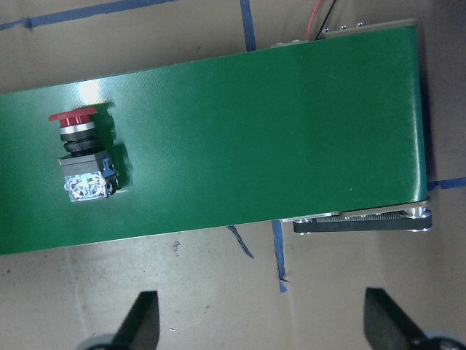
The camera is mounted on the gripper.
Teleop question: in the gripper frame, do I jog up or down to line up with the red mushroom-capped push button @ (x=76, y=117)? up
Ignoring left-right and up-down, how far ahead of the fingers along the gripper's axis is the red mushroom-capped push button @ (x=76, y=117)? 145 millimetres
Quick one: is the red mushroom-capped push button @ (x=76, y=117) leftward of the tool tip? yes
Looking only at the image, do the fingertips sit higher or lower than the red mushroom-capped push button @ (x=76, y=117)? lower
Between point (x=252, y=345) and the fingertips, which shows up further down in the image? point (x=252, y=345)
